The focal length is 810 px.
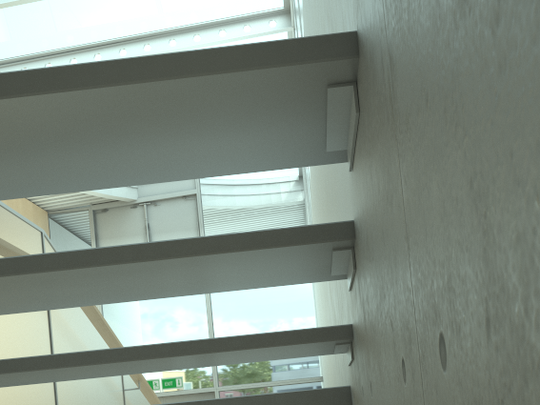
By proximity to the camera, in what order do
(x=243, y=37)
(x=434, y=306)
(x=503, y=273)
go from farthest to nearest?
(x=243, y=37) → (x=434, y=306) → (x=503, y=273)

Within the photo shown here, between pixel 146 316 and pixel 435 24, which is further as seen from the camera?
pixel 146 316

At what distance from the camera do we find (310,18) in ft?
10.7

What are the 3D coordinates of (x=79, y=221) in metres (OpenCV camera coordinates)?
(-3.47, 0.37, 15.11)

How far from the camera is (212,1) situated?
31.9 feet

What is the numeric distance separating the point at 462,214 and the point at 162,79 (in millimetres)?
777

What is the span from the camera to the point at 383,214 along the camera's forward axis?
41.7 inches

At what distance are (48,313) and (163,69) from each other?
3441mm

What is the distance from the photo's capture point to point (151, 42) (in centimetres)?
1025

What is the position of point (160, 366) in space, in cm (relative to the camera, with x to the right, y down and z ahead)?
(-33, 48, 236)

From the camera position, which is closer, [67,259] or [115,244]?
[67,259]

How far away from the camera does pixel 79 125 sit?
137 cm

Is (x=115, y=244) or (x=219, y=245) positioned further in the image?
(x=115, y=244)

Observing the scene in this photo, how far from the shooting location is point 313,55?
1234 millimetres

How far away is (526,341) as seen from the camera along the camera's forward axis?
39 cm

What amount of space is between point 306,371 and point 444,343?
1382 centimetres

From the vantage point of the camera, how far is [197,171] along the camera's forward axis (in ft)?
5.43

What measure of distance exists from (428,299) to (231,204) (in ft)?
47.0

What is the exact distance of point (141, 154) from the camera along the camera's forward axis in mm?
1535

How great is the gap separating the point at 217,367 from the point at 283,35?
6096mm

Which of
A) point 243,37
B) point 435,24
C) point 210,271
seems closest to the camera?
point 435,24

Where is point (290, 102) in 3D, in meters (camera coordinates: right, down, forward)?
(0.03, -0.15, 1.36)

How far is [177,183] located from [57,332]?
10700 millimetres
